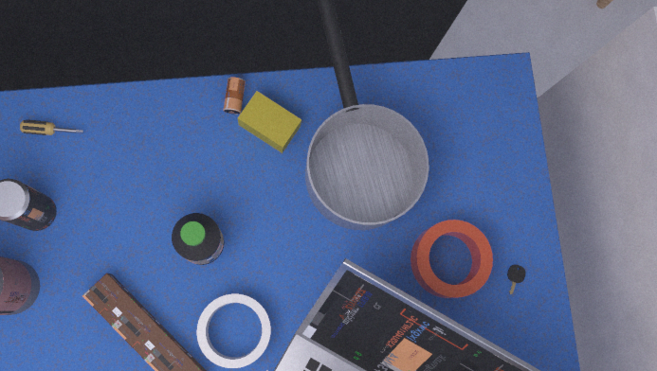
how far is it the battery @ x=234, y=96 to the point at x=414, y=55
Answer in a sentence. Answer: A string stretched from the battery @ x=234, y=96 to the point at x=414, y=55 would measure 0.833 m.
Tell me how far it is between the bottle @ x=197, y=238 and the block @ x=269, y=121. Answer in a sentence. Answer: The 3D distance between the bottle @ x=197, y=238 and the block @ x=269, y=121 comes to 0.224 m.
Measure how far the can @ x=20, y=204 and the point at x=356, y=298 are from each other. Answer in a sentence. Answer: Measured point to point, the can @ x=20, y=204 and the point at x=356, y=298 are 0.436 m apart.
